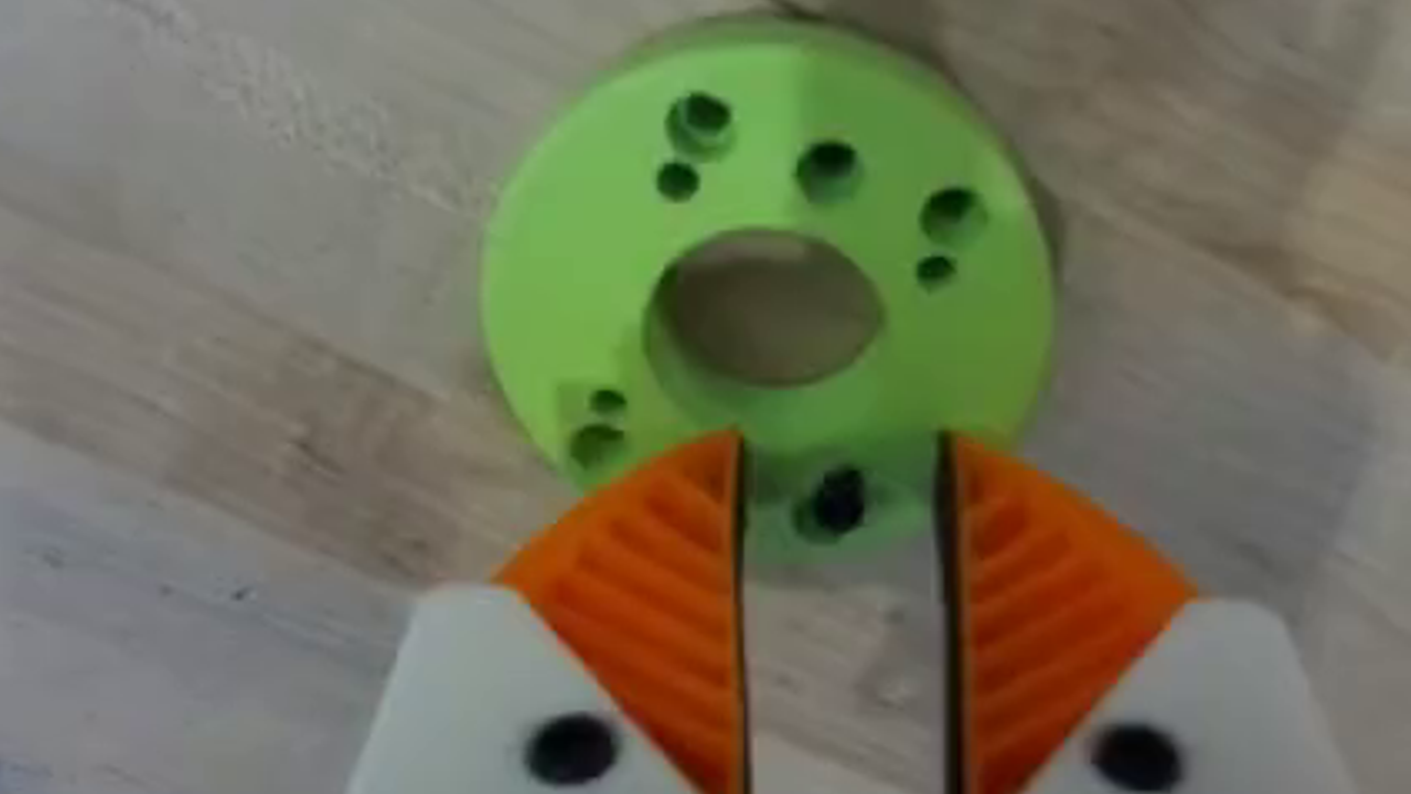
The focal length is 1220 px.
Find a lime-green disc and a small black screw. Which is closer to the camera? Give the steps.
Lime-green disc: pixel (768, 125), depth ~ 17.1 cm
Small black screw: pixel (575, 738), depth ~ 14.3 cm
Compare the depths: 14.3 < 17.1
Answer: small black screw
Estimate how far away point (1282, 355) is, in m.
0.214
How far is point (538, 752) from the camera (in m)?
0.141
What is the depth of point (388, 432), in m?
0.222
